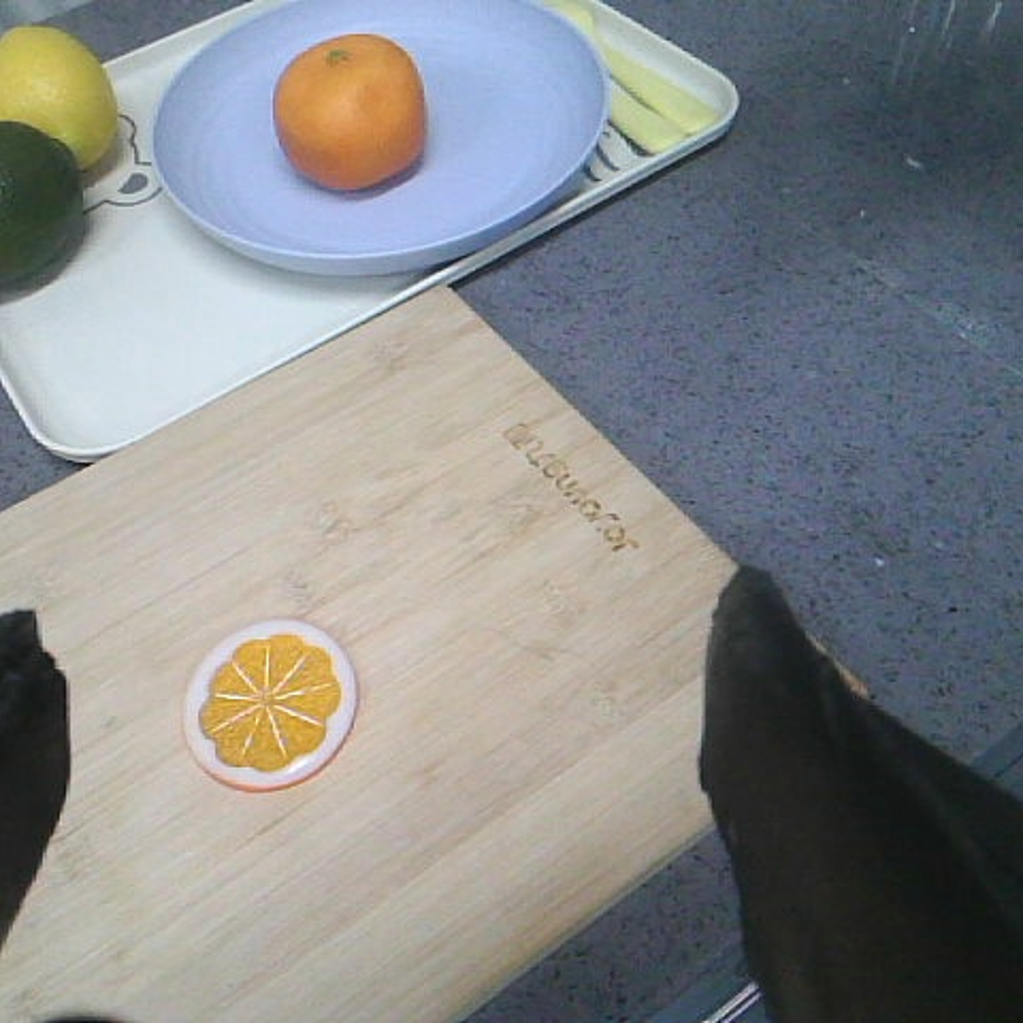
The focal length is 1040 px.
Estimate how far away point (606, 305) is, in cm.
45.8
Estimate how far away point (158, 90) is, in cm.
58.6
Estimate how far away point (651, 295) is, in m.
0.459
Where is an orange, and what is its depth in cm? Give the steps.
Pixel: (352, 94)
Edge pixels: (273, 111), (425, 111)
Size in pixels = 425 - 273 = 152 px
Physical size ≈ 7.0 cm
Distance from the camera = focal length × physical size / size in pixels = 1040 × 7.0 / 152 = 47.9 cm
